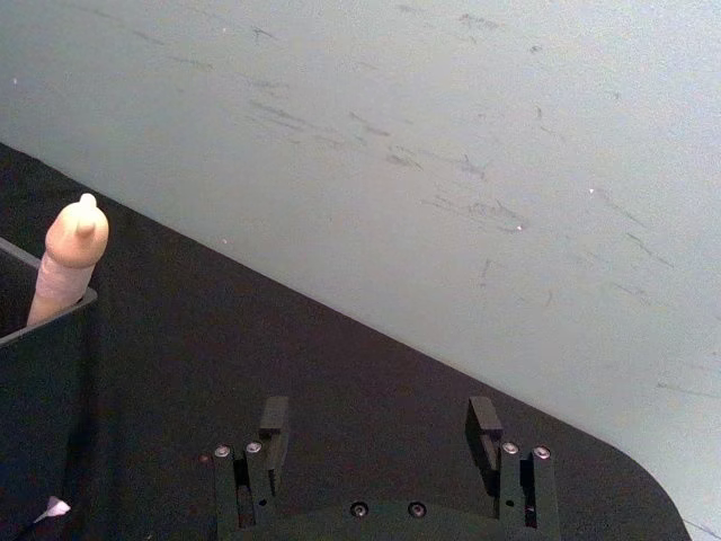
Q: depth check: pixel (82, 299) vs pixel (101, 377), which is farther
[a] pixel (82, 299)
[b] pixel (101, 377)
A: [b] pixel (101, 377)
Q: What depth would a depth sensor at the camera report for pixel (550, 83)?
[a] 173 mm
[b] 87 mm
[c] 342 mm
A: [c] 342 mm
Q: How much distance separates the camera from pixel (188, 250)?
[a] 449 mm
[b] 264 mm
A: [a] 449 mm
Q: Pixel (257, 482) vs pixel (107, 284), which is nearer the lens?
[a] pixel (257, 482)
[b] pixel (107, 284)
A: [a] pixel (257, 482)
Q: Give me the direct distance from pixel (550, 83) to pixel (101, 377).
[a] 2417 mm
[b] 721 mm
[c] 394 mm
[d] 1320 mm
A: [c] 394 mm
